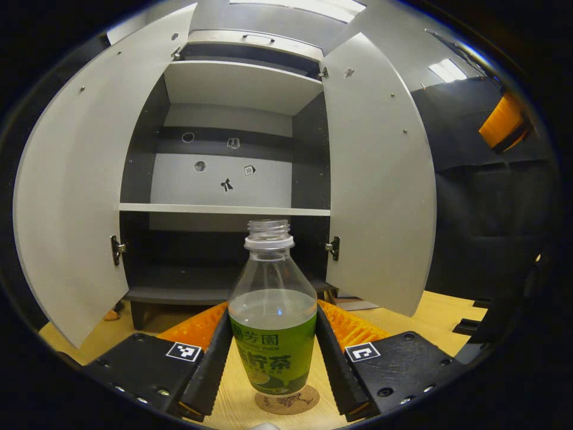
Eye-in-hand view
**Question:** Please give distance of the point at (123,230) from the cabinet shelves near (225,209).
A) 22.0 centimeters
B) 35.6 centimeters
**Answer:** A

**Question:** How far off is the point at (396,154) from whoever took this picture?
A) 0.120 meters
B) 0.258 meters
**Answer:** B

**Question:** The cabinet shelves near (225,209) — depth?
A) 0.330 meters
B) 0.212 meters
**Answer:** A

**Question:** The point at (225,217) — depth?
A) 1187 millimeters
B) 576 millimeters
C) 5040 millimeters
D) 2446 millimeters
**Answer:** B

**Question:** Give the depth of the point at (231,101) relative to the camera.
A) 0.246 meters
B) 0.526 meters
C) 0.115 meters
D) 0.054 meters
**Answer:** B

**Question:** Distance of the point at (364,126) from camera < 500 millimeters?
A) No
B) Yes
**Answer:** B

